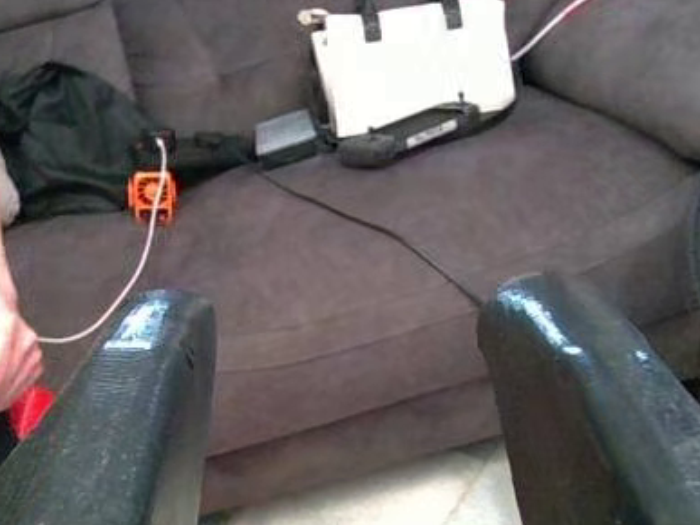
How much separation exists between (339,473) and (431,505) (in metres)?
0.153

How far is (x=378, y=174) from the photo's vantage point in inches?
38.87

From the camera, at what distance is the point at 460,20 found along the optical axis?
112.9cm

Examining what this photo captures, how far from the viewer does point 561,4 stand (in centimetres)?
124.4

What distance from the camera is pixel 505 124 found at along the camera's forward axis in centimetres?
106.9

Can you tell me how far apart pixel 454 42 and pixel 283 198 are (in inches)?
14.62

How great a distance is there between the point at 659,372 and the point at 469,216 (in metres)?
0.845

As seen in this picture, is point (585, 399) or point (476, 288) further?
point (476, 288)

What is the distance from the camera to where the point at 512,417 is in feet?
0.315

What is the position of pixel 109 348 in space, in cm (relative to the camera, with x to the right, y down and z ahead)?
(-2.6, 0.9, 7.6)

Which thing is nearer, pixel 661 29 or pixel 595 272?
pixel 595 272

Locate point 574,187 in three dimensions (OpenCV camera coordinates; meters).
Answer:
(0.272, -0.092, 0.920)

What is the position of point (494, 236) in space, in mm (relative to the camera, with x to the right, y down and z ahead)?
(171, -31, 895)

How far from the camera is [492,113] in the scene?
108.0 cm

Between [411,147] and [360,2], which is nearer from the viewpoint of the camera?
[411,147]

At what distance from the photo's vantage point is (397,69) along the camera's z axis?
1.104 meters

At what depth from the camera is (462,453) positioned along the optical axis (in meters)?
1.145

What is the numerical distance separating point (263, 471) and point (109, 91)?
0.661m

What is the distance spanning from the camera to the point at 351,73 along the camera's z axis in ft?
3.612

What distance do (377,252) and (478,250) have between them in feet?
0.395

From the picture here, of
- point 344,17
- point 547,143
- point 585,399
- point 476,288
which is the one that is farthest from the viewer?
point 344,17

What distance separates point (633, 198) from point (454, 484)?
0.486 meters

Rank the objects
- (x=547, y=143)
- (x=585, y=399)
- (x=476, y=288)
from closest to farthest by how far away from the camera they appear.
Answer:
(x=585, y=399), (x=476, y=288), (x=547, y=143)
